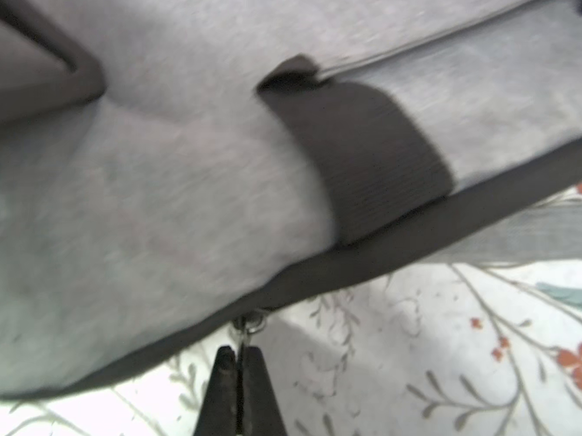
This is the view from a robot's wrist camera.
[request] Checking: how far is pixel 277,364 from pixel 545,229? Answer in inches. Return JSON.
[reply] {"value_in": 4.6}
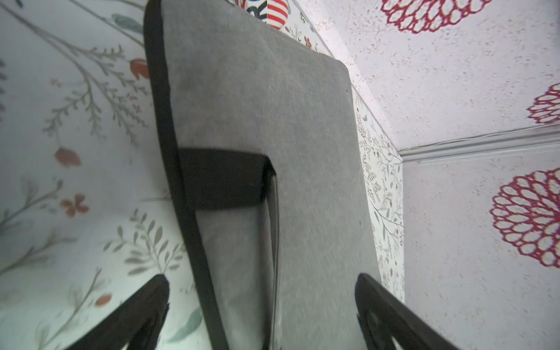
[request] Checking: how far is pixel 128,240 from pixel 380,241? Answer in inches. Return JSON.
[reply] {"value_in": 16.3}
